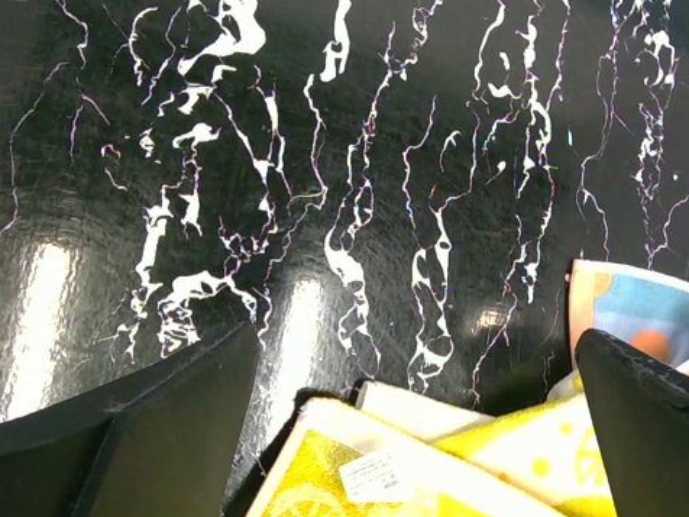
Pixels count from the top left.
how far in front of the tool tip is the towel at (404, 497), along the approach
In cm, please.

1.9

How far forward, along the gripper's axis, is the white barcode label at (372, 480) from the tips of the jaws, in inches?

0.9

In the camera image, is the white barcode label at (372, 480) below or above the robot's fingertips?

below

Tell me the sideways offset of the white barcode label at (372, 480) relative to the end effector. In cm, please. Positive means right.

-2.5

